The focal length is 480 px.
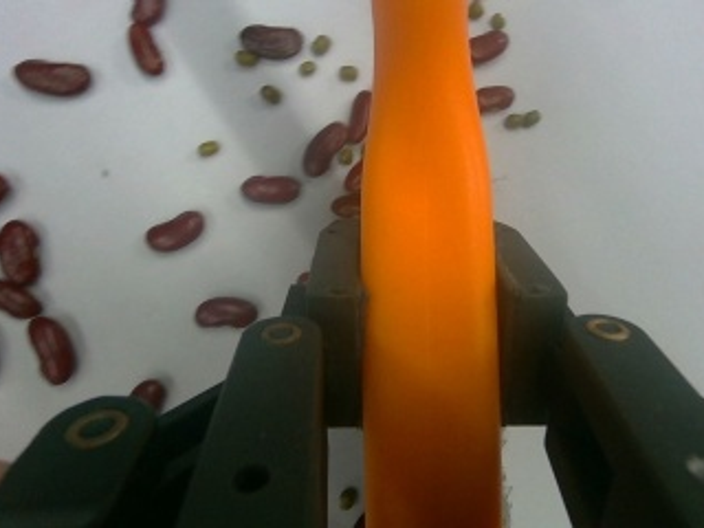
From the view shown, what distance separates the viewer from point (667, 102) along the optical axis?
0.509ft

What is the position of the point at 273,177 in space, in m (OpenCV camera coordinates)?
(-0.021, -0.024, 0.134)

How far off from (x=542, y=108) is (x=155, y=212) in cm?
12.0

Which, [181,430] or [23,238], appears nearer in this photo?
[181,430]

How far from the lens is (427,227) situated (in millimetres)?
66

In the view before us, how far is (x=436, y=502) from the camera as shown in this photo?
0.209 feet

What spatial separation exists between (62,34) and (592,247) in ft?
0.538

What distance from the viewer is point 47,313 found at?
0.407 feet

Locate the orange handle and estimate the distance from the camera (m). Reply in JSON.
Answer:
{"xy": [425, 133], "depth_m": 0.067}

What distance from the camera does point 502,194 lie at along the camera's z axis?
0.471 feet

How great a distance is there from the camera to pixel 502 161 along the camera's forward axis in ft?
0.474

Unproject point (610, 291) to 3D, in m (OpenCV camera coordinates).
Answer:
(0.081, 0.009, 0.145)

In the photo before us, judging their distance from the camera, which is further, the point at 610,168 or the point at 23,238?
the point at 610,168

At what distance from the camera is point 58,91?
129 mm

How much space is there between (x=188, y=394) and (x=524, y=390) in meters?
0.089

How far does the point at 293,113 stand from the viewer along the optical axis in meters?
0.138

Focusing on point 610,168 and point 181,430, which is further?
point 610,168

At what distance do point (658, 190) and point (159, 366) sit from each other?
0.161 m
